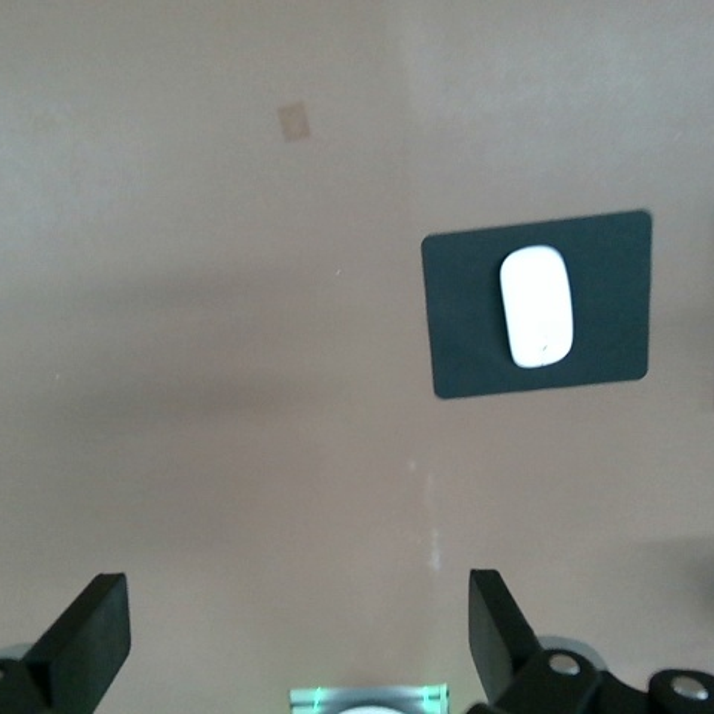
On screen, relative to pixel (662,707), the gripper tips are higher.
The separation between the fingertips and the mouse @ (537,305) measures 435 mm.
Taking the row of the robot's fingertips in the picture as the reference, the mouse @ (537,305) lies above it.
